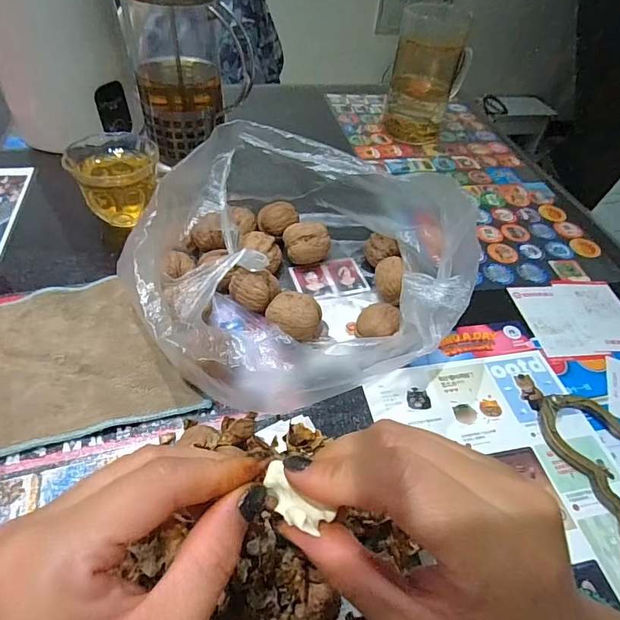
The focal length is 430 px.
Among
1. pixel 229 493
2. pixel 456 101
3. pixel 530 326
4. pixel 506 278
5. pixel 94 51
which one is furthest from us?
pixel 456 101

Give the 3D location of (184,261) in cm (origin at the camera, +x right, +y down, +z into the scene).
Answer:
(-10.0, -3.9, 34.5)

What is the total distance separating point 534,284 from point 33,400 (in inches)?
16.67

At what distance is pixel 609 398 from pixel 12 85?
640 millimetres

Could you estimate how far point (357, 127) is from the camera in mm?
607

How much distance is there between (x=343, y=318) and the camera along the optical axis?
0.36 m

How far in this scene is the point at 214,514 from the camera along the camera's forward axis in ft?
0.43

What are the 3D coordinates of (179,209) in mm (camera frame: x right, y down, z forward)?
(-95, -74, 315)

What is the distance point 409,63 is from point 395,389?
1.453ft

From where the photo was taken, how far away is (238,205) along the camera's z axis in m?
0.40

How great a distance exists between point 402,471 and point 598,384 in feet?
0.99

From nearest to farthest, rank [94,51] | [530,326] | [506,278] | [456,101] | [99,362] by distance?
[99,362] → [530,326] → [506,278] → [94,51] → [456,101]

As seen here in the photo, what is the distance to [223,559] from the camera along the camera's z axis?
128 millimetres

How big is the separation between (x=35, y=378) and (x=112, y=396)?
55mm

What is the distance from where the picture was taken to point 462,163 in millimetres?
564

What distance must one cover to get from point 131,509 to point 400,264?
0.28 m

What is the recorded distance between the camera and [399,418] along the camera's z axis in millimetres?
302

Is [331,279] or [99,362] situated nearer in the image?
[99,362]

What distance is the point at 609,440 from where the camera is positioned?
11.95 inches

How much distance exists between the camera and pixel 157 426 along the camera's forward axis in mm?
283

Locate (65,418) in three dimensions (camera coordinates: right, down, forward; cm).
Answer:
(-15.6, 6.9, 27.5)

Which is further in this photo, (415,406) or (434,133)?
(434,133)
